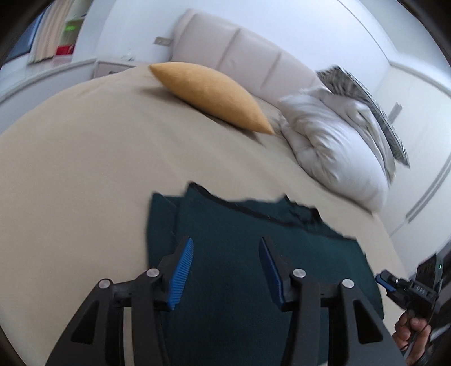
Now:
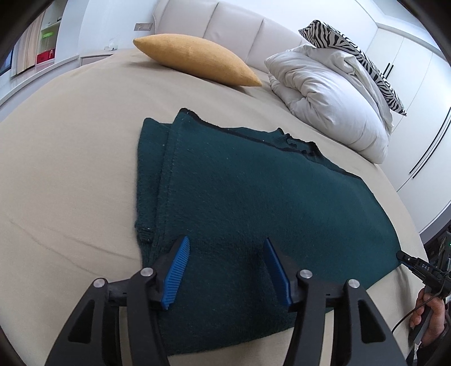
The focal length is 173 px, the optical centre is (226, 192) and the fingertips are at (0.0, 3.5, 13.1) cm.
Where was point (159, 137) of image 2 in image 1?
[168, 223]
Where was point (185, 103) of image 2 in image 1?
[194, 161]
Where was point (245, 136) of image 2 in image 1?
[251, 211]
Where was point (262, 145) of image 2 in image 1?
[266, 223]
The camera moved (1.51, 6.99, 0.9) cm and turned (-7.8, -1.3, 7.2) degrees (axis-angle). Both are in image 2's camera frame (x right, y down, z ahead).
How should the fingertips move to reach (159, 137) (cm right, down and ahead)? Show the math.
Same point in image 1: (168, 223)
Lens distortion: too large to triangulate
Depth by eye: about 17.5 cm
Right of the camera: about -7.4 cm
Down from the camera: about -6.1 cm
From the fingertips = (right, down, depth) - fingertips = (-7.4, -6.1, 17.5) - (0.0, 3.5, 13.1) = (-7.4, -9.6, 4.4) cm
If I closed now, would that point be between the fingertips? no
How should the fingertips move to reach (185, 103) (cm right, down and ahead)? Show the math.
Same point in image 1: (194, 161)
Lens distortion: too large to triangulate
Depth by eye: about 26.6 cm
Right of the camera: about -7.2 cm
Down from the camera: about -15.4 cm
From the fingertips = (right, down, depth) - fingertips = (-7.2, -15.4, 26.6) - (0.0, 3.5, 13.1) = (-7.2, -18.9, 13.5) cm
If I closed now, would that point be between the fingertips? no
